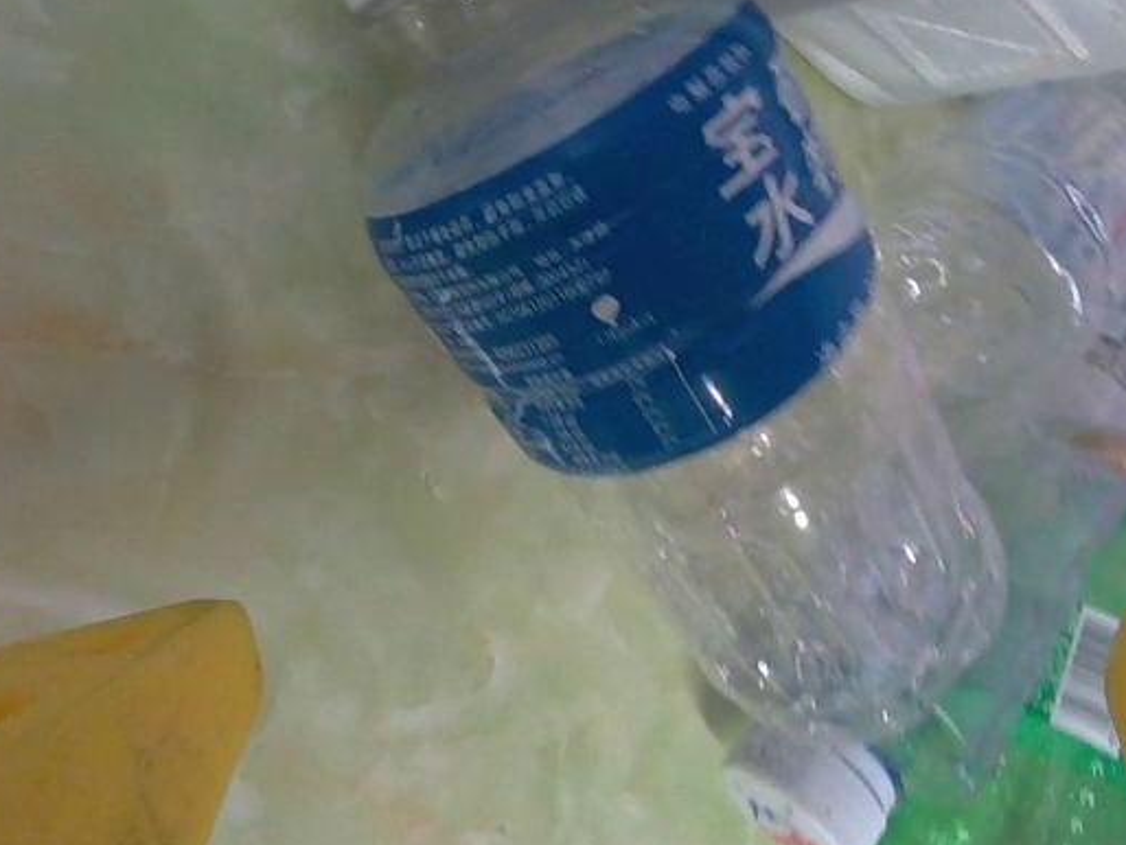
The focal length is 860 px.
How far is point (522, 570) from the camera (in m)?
0.16
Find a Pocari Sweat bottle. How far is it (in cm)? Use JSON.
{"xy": [614, 213], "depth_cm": 9.7}
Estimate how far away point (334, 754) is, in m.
0.14
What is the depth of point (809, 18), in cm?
18.1
